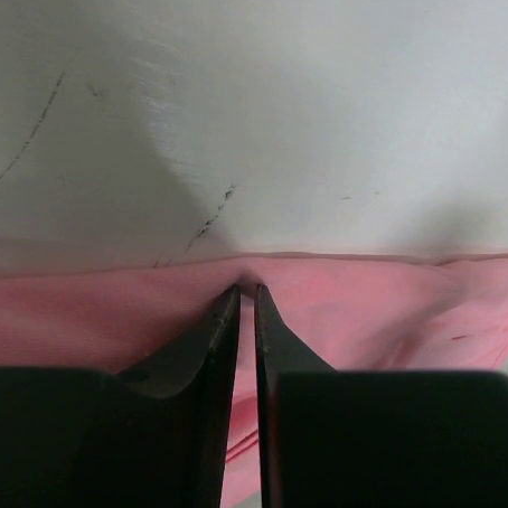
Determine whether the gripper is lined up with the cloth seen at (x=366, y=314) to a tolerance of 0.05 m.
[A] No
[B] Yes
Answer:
A
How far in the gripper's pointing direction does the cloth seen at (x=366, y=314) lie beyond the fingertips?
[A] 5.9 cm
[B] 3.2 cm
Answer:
B
